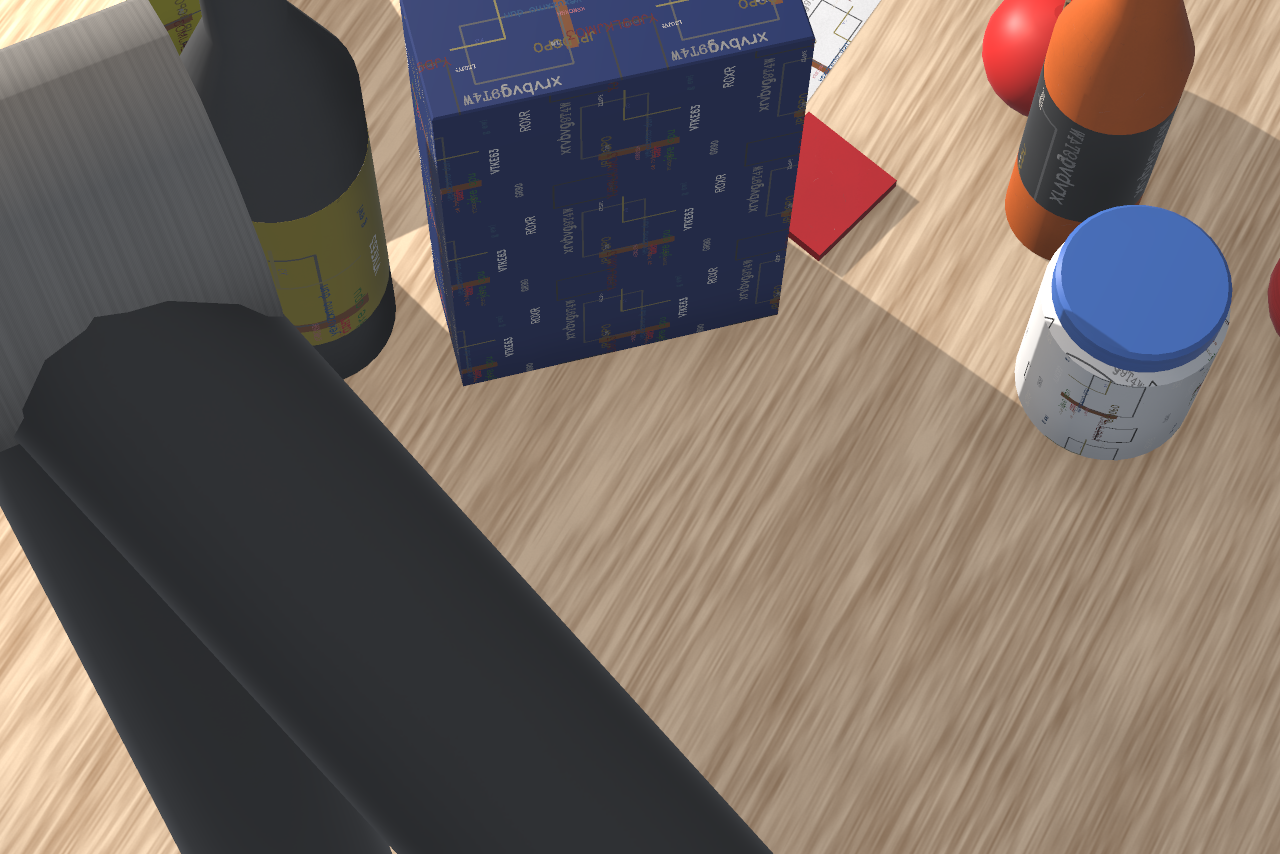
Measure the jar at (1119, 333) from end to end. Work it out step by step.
Physical span ≈ 11.9 cm
Edge pixels: (1063, 447), (1179, 215)
Span in the image = sqrt((1179 - 1063)^2 + (447 - 215)^2) = 259 px
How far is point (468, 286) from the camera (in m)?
1.056
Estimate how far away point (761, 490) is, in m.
1.121
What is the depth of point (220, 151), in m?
0.465
